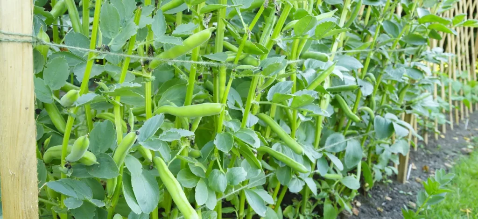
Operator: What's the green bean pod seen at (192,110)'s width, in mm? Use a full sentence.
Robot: To grasp the green bean pod seen at (192,110), the gripper must open about 24 mm.
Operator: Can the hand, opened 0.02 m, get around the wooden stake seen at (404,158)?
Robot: No
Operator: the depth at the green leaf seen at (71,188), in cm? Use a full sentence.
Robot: Relative to the camera, the green leaf seen at (71,188) sits at a depth of 83.7 cm.
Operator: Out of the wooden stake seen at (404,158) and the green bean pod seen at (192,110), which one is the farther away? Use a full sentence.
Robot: Measured from the camera, the farther of the wooden stake seen at (404,158) and the green bean pod seen at (192,110) is the wooden stake.
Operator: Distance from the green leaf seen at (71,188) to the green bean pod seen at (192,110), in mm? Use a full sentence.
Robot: The distance of the green bean pod seen at (192,110) from the green leaf seen at (71,188) is about 260 mm.
